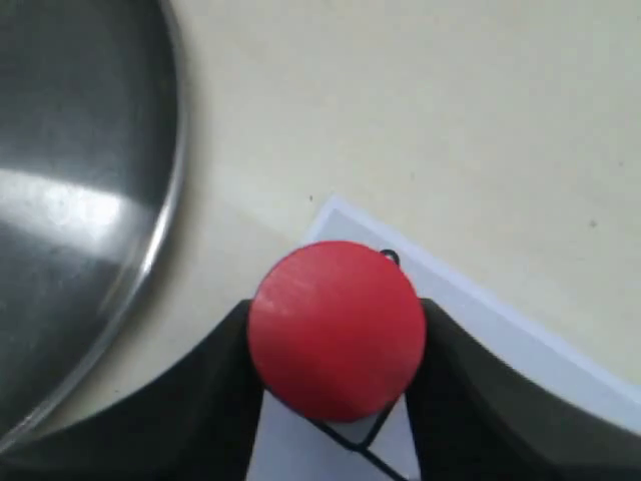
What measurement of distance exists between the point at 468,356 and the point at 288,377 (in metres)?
0.033

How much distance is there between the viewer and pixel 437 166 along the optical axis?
0.180 m

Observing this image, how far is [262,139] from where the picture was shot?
0.609 ft

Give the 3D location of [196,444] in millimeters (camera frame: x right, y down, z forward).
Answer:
(-15, 27, 60)

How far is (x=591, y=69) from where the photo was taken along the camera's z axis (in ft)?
0.605

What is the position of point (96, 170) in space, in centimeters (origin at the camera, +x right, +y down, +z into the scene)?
(-8.2, -1.8, 18.3)

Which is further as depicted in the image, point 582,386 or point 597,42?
point 597,42

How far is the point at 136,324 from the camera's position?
0.173m

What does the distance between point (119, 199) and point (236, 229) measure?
0.145 ft

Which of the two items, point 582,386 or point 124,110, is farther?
point 124,110

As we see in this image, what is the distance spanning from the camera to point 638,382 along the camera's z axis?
0.531 ft

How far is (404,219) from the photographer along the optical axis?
6.93 inches

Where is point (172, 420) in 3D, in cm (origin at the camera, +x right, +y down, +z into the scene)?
(-1.9, 2.6, 6.5)

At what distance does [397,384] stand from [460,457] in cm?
1.8

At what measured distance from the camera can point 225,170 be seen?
18.4 cm

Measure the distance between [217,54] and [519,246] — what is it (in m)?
0.133

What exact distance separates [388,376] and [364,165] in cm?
10.2

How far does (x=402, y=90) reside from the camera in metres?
0.186

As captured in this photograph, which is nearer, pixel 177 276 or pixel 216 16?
pixel 177 276

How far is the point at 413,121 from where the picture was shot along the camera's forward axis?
18.4 cm

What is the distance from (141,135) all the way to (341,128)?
0.242 feet
